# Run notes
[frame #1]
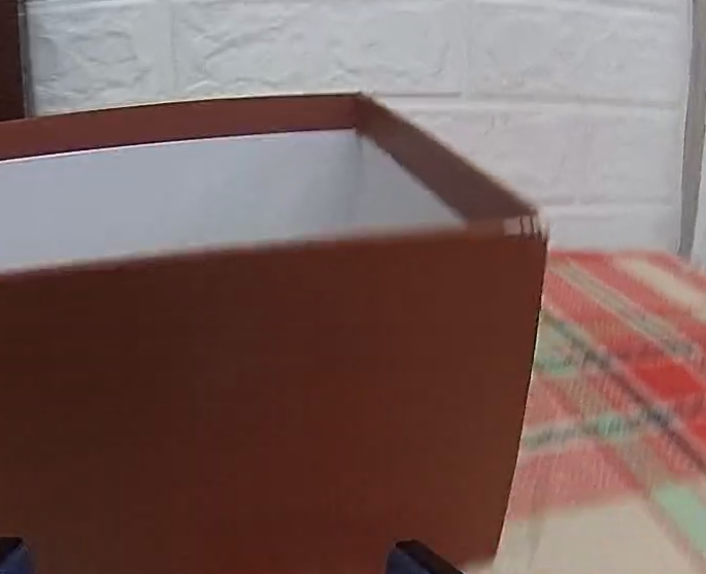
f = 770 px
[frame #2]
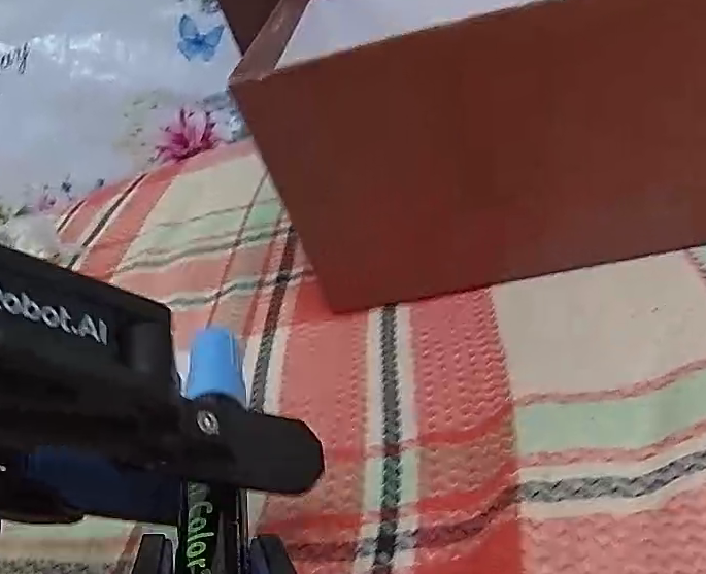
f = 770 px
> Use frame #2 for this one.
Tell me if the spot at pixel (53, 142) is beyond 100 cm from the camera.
no
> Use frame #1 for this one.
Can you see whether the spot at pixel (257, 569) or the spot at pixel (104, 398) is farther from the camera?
The more distant is the spot at pixel (257, 569).
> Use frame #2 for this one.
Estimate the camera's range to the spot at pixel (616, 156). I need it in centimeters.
The spot at pixel (616, 156) sits about 24.3 cm away.
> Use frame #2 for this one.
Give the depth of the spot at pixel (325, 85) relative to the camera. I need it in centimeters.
Maybe 24.2 cm.
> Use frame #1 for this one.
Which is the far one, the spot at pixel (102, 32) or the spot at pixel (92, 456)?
I'd go with the spot at pixel (102, 32).
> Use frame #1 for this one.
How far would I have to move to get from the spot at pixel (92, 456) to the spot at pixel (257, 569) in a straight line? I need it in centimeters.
Around 5.7 cm, point to point.
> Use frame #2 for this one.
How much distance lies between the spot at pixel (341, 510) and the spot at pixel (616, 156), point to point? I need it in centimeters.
Somewhere around 14.5 cm.
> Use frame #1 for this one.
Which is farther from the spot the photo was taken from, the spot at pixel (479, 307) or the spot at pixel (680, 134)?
The farther one is the spot at pixel (680, 134).
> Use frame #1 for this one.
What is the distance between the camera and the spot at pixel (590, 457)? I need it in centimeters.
The spot at pixel (590, 457) sits about 26.0 cm away.
